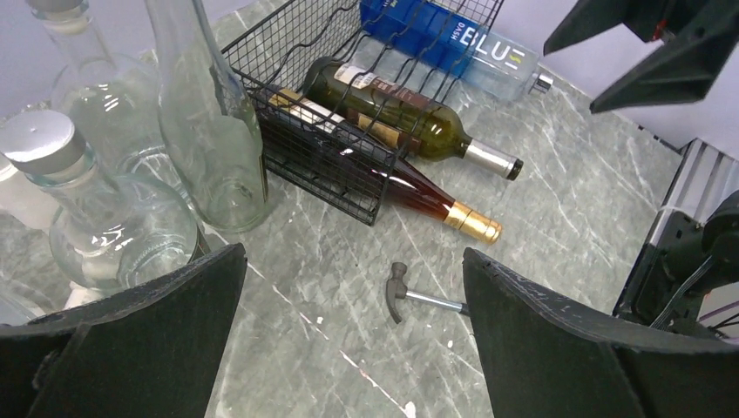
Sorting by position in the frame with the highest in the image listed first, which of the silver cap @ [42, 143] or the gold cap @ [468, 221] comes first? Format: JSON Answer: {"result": "the silver cap"}
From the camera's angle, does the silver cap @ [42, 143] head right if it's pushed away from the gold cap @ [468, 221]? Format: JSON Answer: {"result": "no"}
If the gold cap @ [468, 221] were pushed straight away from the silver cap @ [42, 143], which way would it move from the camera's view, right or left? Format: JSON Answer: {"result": "right"}
